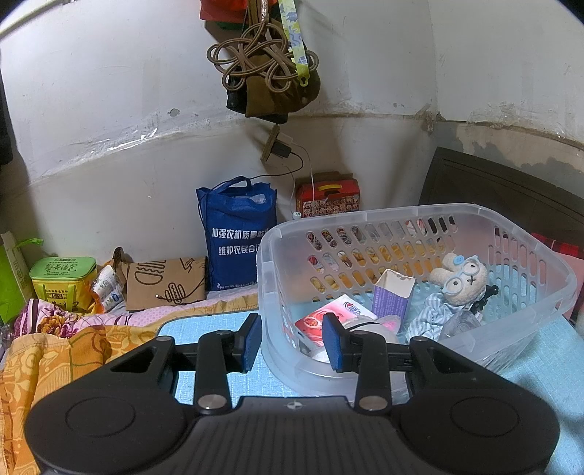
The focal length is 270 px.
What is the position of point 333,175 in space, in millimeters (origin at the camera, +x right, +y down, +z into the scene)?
(159, -355, 1055)

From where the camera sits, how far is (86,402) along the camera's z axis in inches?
1.94

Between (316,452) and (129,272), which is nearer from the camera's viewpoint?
(316,452)

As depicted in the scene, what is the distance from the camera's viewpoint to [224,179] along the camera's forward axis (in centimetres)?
91.0

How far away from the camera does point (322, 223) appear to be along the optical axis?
27.7 cm

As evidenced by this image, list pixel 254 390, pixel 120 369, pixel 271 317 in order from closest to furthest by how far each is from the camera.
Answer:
pixel 120 369, pixel 271 317, pixel 254 390

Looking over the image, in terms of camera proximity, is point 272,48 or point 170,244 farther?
point 170,244

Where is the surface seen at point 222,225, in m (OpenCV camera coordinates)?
(-0.230, -0.120, 0.851)

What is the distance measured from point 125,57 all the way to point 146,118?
0.842 ft

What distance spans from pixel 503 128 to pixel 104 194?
155.6cm

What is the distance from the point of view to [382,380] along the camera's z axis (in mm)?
69

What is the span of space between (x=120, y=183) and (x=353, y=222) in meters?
0.855

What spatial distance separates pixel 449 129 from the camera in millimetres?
1045

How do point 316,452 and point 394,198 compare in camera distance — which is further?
point 394,198

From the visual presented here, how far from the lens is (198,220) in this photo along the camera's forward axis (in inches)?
37.02

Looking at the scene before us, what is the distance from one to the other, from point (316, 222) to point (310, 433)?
0.239m

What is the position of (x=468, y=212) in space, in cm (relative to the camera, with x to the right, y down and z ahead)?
(21.8, -6.3, 28.5)

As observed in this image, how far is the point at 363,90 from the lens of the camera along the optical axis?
0.925 metres

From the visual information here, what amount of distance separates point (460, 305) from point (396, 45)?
1219 mm

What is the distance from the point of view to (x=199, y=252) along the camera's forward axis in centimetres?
99.2

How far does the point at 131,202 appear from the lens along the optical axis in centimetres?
81.6

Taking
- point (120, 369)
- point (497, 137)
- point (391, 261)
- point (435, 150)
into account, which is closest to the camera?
point (120, 369)

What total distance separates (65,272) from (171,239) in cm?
43.3
